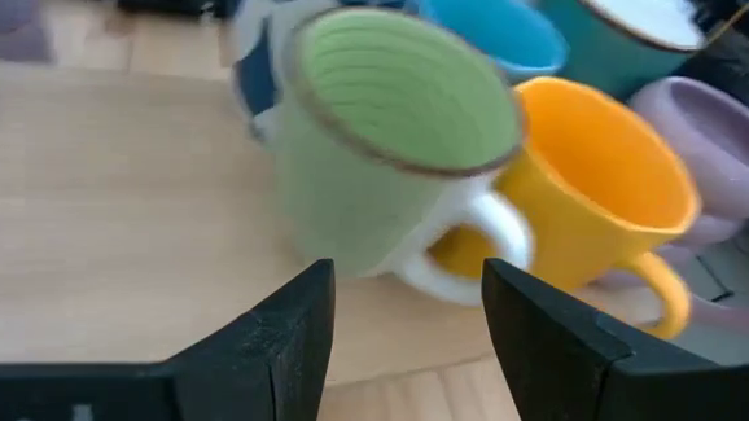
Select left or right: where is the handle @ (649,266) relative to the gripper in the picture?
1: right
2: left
1
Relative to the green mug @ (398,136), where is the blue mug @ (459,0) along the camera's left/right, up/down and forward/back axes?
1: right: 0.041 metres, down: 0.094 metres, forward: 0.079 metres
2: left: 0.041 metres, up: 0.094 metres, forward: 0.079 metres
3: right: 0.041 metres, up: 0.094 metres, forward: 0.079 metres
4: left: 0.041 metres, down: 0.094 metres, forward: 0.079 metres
3
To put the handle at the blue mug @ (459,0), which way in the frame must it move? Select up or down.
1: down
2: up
2
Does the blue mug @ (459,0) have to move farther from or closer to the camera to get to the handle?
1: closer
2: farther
1
